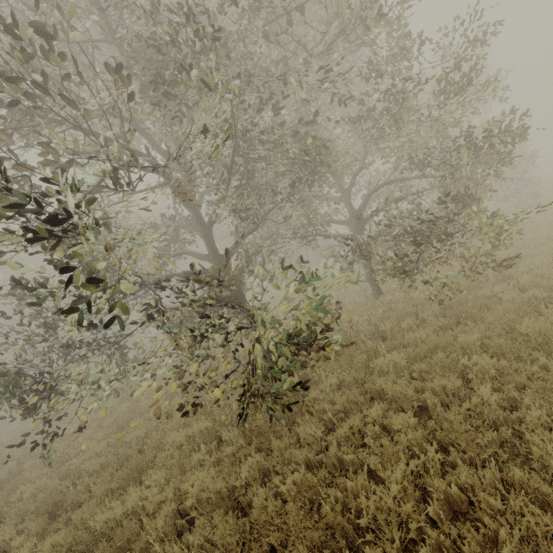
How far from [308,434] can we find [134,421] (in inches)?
304

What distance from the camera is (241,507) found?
16.0 feet

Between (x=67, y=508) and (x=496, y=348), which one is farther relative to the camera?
(x=67, y=508)

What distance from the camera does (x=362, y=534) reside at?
364cm

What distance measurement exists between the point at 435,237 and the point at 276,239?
7.61 m

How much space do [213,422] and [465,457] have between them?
5.58 metres

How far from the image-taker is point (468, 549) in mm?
2645

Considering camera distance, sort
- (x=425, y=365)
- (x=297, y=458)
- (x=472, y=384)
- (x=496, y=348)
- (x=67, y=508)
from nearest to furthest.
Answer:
(x=472, y=384), (x=297, y=458), (x=496, y=348), (x=425, y=365), (x=67, y=508)

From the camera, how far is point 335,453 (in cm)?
477

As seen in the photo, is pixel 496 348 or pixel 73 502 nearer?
pixel 496 348

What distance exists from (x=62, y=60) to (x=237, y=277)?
261 inches

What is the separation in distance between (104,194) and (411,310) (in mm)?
9113

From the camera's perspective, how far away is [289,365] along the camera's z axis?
13.2ft

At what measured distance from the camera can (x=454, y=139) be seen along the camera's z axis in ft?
22.9

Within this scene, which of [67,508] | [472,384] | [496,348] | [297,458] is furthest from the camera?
[67,508]

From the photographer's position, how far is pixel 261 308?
5.00 meters

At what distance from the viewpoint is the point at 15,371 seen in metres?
6.43

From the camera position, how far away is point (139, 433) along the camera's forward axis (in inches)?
343

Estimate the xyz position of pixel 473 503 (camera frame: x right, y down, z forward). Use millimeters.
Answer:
(2452, 2829, 3449)

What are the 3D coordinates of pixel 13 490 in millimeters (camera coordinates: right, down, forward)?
(-7746, 6296, 8141)

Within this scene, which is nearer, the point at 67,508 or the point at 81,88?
the point at 81,88

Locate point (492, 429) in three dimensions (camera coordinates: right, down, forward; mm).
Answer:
(3128, 2213, 4012)
